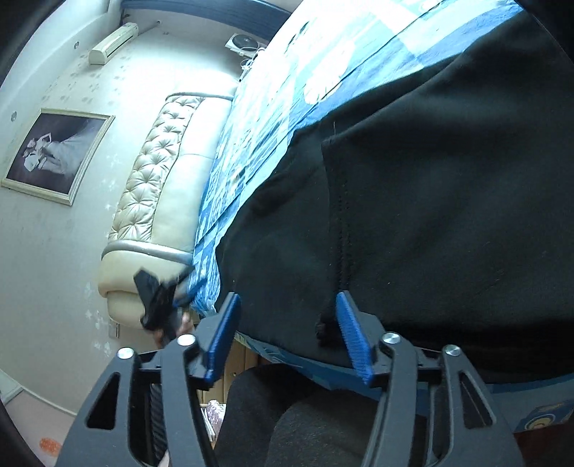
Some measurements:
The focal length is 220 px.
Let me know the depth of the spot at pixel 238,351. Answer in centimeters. 107.1 cm
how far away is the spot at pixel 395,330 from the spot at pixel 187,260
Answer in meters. 1.123 m
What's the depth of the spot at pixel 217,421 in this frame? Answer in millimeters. 516 mm
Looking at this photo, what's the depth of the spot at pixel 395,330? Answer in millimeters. 93 mm
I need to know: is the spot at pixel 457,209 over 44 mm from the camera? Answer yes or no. yes
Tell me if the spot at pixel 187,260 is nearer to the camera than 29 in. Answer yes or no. no
